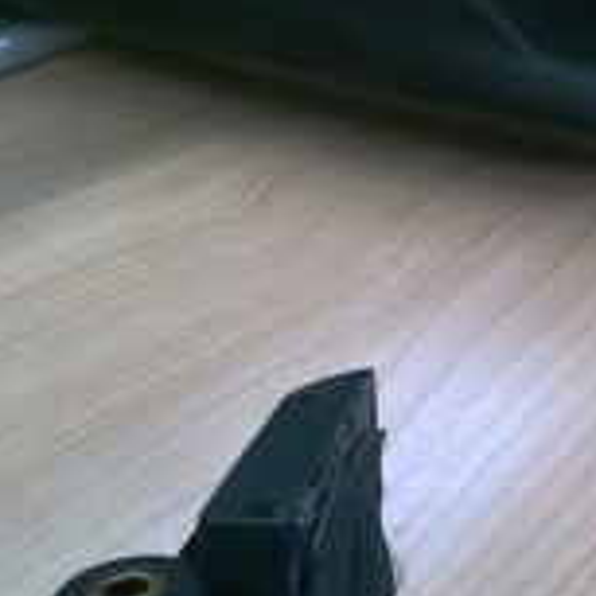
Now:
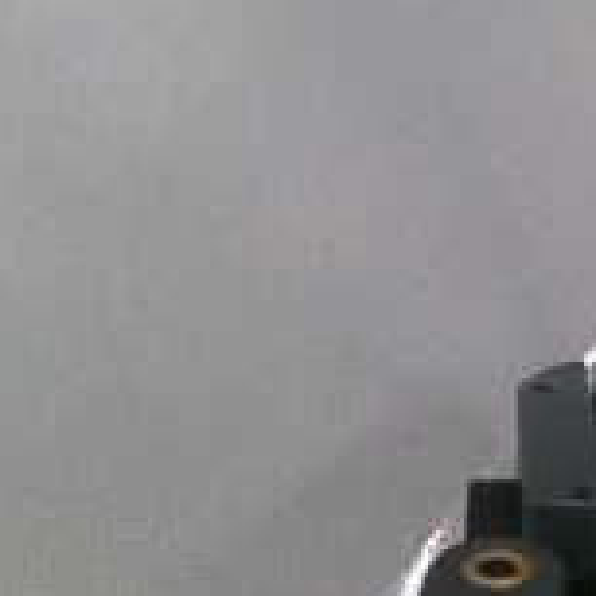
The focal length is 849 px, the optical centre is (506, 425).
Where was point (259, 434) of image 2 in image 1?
out of view
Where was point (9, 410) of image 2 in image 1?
out of view
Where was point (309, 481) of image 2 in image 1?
out of view
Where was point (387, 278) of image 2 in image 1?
out of view
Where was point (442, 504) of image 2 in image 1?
out of view
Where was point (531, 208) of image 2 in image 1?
out of view
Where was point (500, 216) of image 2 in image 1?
out of view
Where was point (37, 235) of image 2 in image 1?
out of view
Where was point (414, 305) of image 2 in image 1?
out of view
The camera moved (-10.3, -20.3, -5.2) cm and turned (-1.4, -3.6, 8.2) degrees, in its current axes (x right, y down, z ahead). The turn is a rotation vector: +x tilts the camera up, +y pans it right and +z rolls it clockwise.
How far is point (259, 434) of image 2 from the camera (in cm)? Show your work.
In image 1: out of view, so can't triangulate
Depth ≈ 15.2 cm
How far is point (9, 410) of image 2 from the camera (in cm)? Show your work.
In image 1: out of view, so can't triangulate
Depth ≈ 14.0 cm
